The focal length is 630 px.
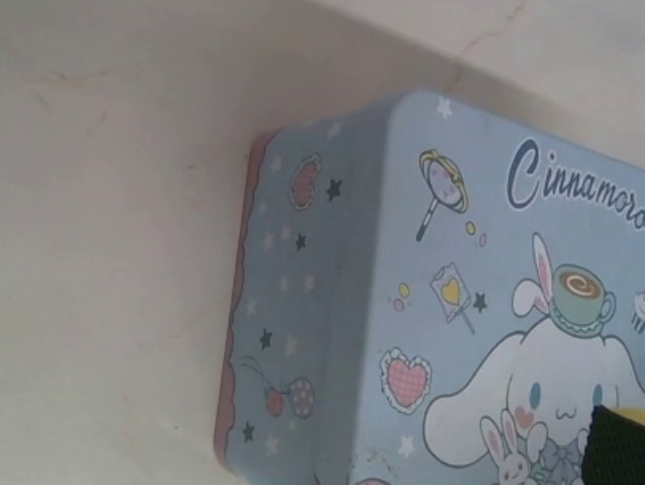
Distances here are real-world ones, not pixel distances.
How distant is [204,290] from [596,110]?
0.864ft

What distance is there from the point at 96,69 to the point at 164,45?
0.086 ft

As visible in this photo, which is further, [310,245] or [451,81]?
[451,81]

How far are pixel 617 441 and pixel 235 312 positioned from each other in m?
0.14

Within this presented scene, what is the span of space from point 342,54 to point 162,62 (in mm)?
79

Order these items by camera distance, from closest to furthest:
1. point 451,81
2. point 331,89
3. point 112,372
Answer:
point 112,372 → point 331,89 → point 451,81

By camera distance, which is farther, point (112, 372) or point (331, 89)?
point (331, 89)

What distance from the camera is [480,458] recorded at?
189mm

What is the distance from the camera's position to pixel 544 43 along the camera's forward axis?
33.5 centimetres

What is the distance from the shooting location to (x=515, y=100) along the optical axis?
12.61 inches

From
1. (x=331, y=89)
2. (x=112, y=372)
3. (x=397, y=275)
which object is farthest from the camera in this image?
(x=331, y=89)

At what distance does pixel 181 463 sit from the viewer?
0.21 meters

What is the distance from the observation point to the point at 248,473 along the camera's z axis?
0.648 ft

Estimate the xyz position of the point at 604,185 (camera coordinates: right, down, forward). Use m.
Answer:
(0.098, -0.020, 0.227)

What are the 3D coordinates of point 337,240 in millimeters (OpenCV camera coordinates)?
(4, -1, 176)

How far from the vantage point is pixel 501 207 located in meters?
0.19

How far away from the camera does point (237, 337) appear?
0.703 feet

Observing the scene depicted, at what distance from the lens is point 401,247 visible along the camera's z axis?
16.8 centimetres

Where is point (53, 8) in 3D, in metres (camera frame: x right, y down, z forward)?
(-0.083, -0.072, 0.182)

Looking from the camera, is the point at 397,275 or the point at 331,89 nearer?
the point at 397,275

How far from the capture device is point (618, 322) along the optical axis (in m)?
0.23

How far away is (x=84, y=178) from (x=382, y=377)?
107mm

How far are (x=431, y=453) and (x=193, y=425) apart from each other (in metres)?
0.08
